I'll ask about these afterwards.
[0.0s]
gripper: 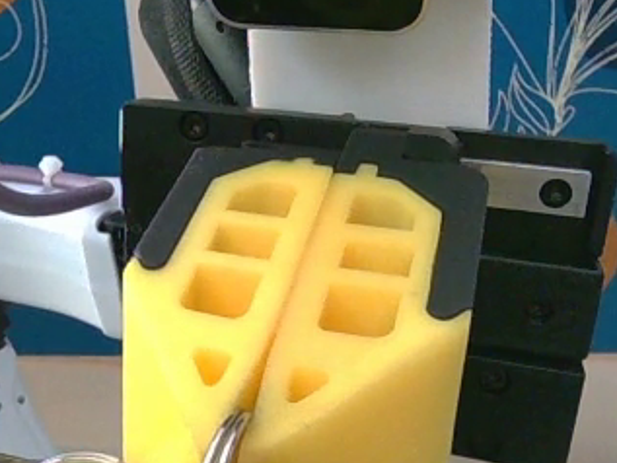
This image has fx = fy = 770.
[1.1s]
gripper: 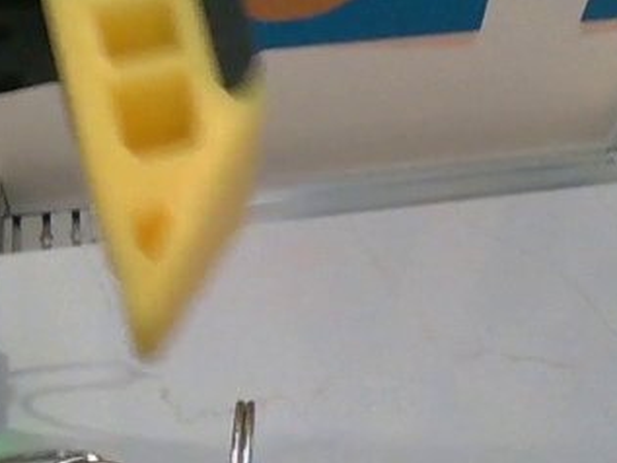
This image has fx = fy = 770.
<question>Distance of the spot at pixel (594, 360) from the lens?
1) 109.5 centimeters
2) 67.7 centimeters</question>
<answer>2)</answer>
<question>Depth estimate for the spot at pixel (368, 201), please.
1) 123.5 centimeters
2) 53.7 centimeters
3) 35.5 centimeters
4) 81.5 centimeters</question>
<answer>4)</answer>
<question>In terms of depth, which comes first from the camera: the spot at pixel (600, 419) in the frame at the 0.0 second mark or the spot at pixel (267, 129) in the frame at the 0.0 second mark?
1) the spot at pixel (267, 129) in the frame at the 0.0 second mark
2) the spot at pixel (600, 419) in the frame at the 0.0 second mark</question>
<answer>1)</answer>
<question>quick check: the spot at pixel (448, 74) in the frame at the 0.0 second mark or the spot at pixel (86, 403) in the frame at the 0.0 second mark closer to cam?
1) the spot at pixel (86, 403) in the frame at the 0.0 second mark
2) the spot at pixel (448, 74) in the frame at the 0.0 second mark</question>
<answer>2)</answer>
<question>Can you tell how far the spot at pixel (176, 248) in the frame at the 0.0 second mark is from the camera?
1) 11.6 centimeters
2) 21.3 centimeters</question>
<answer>1)</answer>
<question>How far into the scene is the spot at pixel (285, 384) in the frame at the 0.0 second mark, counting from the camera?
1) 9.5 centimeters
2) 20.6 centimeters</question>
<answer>1)</answer>
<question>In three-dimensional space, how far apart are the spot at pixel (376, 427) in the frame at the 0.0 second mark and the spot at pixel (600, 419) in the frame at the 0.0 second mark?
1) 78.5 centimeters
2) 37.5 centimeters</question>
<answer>1)</answer>
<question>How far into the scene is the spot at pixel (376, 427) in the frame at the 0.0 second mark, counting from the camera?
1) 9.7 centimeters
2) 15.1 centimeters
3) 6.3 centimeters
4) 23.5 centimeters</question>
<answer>1)</answer>
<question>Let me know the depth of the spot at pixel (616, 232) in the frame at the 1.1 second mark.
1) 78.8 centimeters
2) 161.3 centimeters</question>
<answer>1)</answer>
